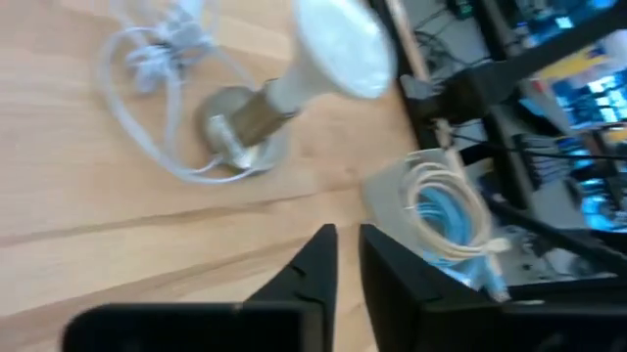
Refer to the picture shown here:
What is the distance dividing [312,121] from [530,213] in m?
0.678

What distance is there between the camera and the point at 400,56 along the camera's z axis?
679mm

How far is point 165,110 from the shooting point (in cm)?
29.6

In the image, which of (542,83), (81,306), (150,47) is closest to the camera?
(81,306)

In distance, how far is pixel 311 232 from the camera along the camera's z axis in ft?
1.211

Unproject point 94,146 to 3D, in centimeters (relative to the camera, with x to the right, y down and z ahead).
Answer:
(-17.4, -2.6, 24.8)

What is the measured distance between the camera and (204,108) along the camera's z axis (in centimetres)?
31.8

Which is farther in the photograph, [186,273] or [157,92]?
[157,92]

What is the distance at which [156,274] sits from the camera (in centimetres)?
24.8

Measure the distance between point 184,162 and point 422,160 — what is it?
314 mm

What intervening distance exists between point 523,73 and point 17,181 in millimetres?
655

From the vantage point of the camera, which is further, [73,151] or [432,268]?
[73,151]

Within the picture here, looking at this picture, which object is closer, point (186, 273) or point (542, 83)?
point (186, 273)

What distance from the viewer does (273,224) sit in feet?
1.111

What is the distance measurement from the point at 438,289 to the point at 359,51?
0.202 meters

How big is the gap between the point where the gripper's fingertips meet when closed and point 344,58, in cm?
14.8

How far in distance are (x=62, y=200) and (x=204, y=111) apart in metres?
0.141

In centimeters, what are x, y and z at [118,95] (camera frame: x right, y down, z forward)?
(-17.1, -7.2, 27.2)

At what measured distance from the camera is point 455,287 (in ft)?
0.208

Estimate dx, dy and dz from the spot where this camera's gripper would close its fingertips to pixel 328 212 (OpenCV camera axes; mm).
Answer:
(6, 23, 290)

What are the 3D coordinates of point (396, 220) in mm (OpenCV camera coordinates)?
(106, 55, 417)

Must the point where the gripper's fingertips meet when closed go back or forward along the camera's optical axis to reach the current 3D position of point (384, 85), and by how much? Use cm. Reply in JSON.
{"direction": "forward", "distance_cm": 13.0}

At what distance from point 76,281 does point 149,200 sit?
0.245ft

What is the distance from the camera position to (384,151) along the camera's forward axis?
53.5cm

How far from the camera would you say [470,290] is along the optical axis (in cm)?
6.3

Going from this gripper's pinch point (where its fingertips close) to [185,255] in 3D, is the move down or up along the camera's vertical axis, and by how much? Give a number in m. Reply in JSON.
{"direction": "down", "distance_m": 0.046}

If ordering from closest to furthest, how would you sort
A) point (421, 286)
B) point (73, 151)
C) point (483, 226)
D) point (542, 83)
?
point (421, 286) → point (73, 151) → point (483, 226) → point (542, 83)
